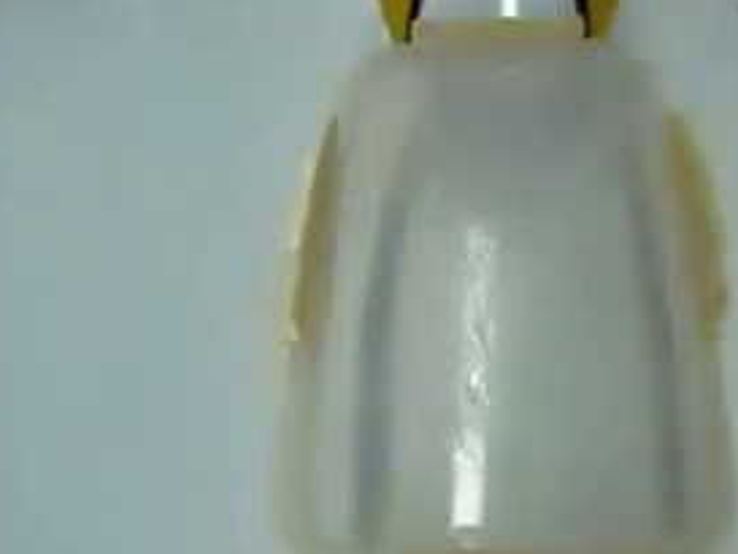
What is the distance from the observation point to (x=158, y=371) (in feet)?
0.763

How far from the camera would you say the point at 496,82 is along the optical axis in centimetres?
21.6

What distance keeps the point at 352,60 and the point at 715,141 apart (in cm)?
19.1

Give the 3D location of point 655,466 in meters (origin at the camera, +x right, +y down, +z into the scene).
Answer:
(0.086, 0.058, 0.152)

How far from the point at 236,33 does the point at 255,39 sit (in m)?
0.021

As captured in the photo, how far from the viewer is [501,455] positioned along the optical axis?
0.546ft

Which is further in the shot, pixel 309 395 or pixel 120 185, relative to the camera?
pixel 120 185

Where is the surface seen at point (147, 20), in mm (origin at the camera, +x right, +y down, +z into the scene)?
(-185, -200, 400)

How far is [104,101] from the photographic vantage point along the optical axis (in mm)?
353

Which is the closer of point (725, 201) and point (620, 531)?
point (620, 531)

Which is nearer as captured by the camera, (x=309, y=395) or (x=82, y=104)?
(x=309, y=395)

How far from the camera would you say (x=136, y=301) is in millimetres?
255

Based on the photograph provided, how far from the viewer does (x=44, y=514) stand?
21.4cm

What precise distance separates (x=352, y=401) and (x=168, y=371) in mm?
92

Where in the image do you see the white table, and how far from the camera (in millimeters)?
(58, 293), 274 millimeters

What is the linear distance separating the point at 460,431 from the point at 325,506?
0.051 m

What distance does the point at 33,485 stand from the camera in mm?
223

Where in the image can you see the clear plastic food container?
(504,320)

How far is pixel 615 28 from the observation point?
0.273 metres
